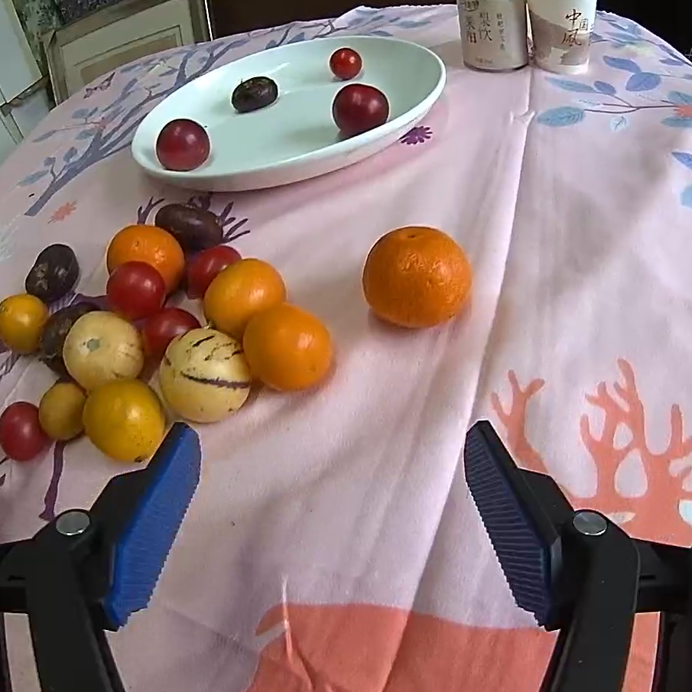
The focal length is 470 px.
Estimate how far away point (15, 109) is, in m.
1.196
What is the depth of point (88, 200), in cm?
35.8
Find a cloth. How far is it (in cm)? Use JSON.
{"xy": [664, 337], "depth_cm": 16.9}
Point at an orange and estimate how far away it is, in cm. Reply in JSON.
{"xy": [417, 275], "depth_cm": 18.5}
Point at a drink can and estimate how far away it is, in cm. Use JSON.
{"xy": [490, 3], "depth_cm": 32.5}
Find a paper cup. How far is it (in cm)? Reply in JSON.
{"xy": [562, 6], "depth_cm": 29.8}
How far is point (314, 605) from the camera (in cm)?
13.6
